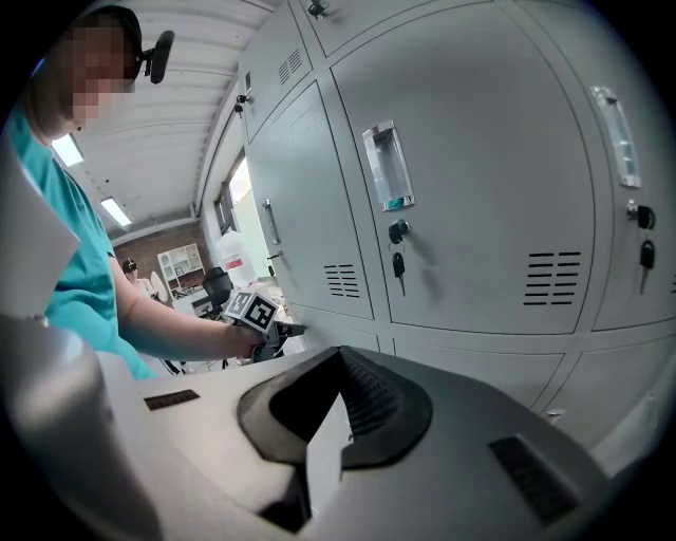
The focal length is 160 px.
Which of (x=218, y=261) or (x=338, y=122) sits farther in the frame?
(x=218, y=261)

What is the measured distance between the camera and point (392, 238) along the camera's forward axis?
163 millimetres

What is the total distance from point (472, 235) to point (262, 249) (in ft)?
7.67

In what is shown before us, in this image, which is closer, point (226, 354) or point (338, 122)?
point (338, 122)

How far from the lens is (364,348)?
0.30m

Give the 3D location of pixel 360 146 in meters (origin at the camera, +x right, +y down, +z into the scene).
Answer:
(0.027, -0.159, 0.177)

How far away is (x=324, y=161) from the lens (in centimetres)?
21.7

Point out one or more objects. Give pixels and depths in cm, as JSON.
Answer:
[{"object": "lockers", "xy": [474, 191], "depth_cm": 12.2}]

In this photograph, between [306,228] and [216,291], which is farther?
[216,291]

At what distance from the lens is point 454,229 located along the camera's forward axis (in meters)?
0.15

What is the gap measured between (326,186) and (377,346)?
28.9 cm

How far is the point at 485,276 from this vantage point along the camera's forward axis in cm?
14.0

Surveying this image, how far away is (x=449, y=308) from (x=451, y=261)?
6.1cm

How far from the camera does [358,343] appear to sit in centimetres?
30.7

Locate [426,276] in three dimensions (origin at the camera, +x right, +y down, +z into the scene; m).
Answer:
(0.107, 0.009, 0.185)

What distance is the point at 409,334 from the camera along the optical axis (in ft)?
0.74

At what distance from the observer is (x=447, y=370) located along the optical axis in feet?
0.65

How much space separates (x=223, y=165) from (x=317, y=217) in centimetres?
274.9
